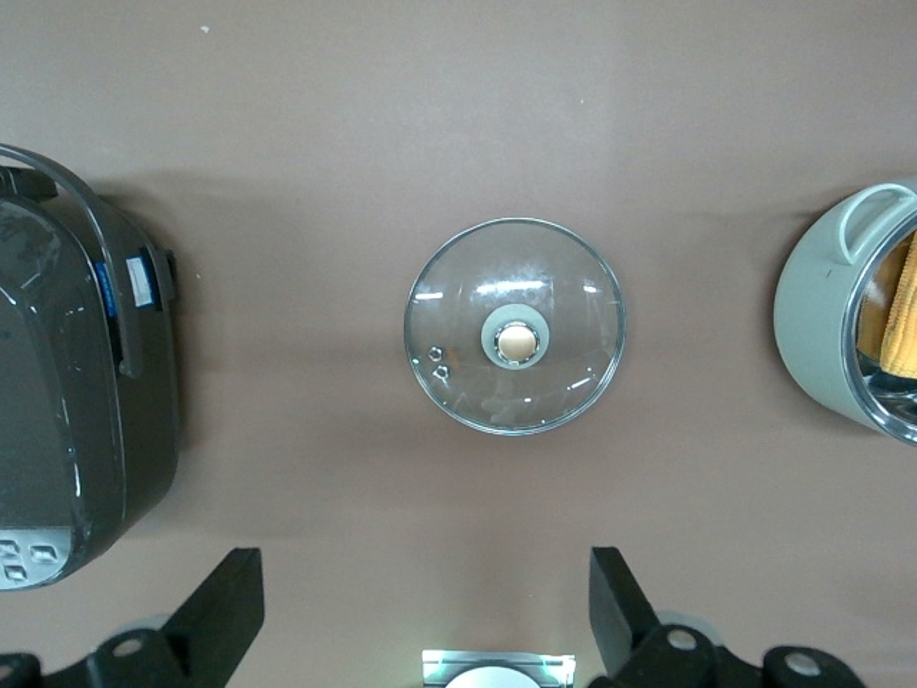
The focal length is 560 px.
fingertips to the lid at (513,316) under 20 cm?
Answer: No
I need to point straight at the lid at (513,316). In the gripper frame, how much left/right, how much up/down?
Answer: Right 6.0 cm, then up 6.2 cm
